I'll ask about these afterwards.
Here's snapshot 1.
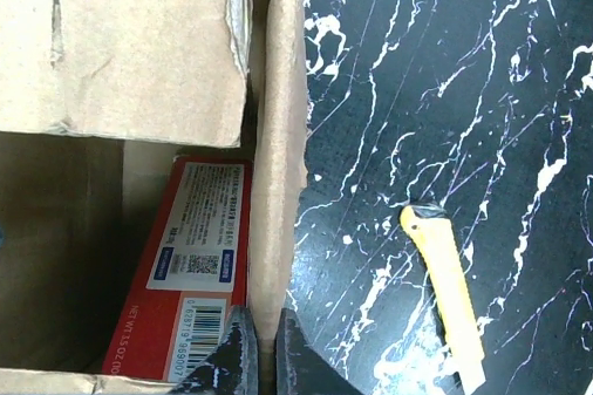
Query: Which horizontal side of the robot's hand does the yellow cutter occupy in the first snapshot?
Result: right
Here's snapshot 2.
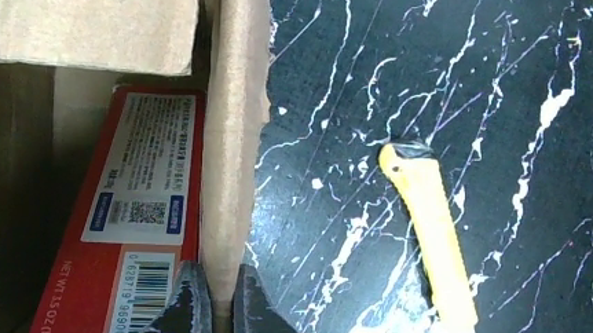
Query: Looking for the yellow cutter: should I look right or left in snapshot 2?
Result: right
